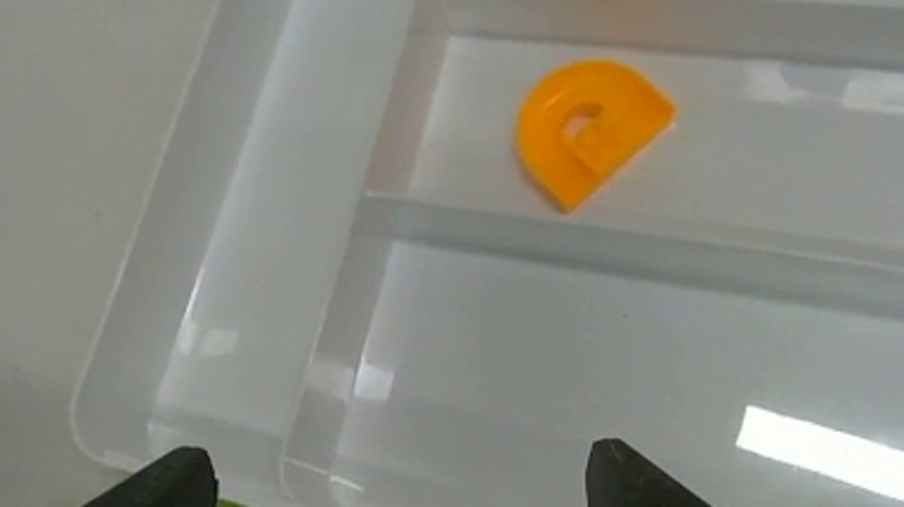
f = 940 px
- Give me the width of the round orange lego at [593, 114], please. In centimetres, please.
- ~4.8 cm.
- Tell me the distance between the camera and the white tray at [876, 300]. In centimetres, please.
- ~27.6 cm.
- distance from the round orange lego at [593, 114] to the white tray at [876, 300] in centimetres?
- ~10.8 cm.
